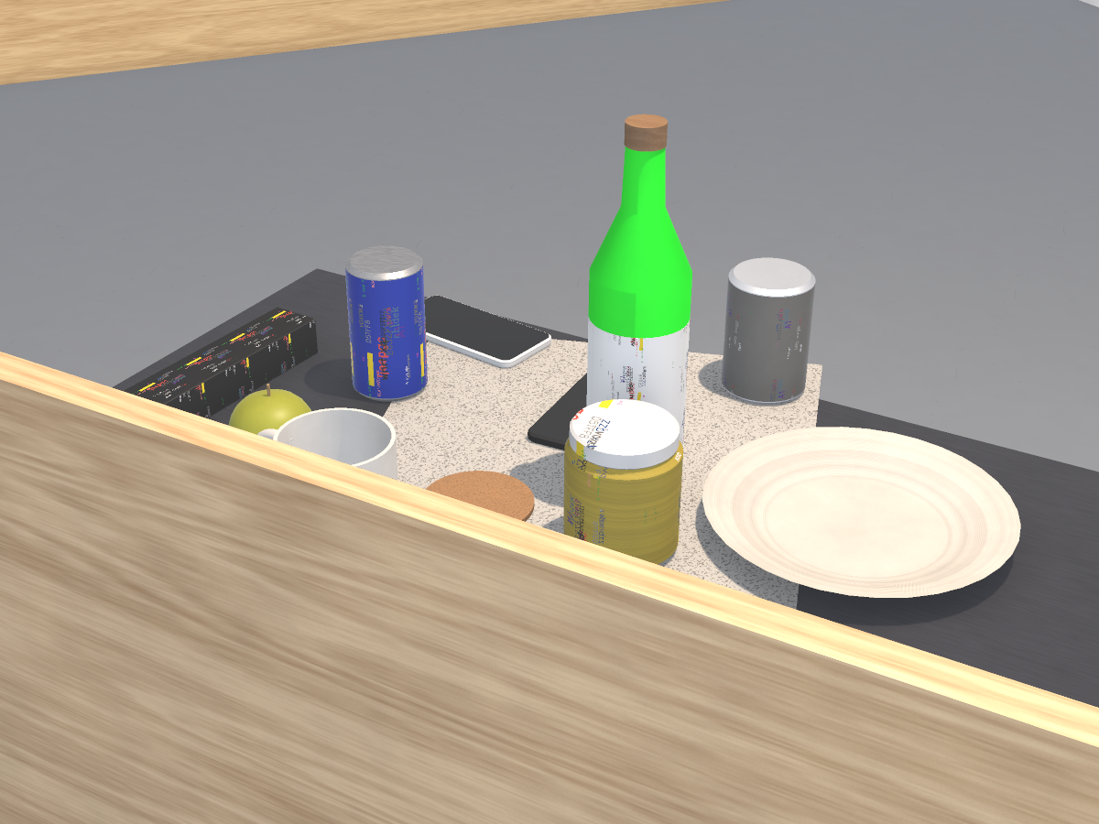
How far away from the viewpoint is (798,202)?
137.65 inches

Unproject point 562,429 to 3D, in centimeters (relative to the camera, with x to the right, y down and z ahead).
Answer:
(1.1, 1.5, 129.8)

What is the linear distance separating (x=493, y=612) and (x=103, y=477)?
0.687 feet

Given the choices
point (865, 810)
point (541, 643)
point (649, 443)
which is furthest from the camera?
point (649, 443)

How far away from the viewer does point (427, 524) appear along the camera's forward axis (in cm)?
61.7

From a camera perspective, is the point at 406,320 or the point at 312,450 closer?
the point at 312,450

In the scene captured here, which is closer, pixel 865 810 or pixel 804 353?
pixel 865 810

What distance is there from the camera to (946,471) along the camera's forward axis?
1.229 m

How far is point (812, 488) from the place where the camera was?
1.228 meters

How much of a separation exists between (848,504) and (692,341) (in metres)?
1.697

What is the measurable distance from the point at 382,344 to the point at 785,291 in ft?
1.124

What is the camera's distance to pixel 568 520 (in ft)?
3.730

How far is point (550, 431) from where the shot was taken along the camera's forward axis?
129.6cm

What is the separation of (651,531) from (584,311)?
1.908m

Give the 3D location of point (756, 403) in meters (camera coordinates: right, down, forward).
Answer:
(0.180, -0.008, 1.353)

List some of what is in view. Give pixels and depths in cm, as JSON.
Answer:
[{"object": "phone", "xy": [481, 333], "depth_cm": 145.3}, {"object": "plate", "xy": [861, 512], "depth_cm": 119.9}]

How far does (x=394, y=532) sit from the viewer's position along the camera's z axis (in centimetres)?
62.9

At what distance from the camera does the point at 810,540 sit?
1165 millimetres
